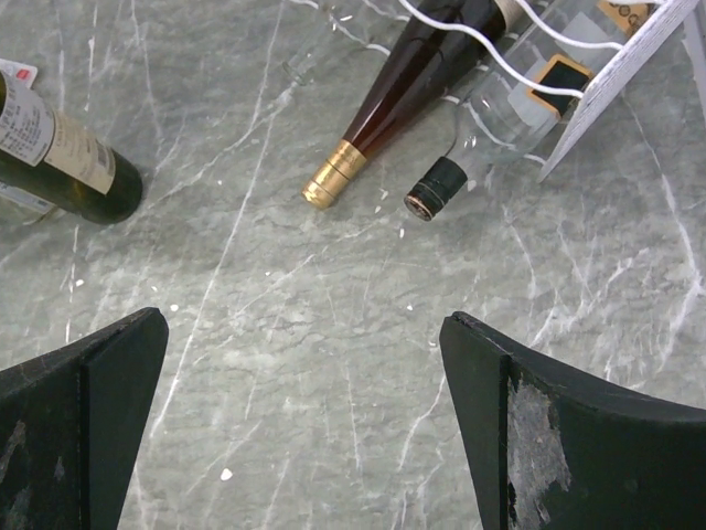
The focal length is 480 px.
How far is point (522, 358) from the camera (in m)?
0.100
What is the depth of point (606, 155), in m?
0.409
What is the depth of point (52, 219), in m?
0.510
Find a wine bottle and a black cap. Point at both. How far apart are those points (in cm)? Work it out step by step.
Wine bottle: pixel (434, 54), depth ≈ 40.1 cm
Black cap: pixel (444, 179), depth ≈ 37.7 cm
Difference in the image plane ≈ 10.9 cm
Depth difference = 40.1 − 37.7 = 2.4 cm
Distance = √(difference in the image plane² + depth difference²) = √(10.9² + 2.4²) = 11.2 cm
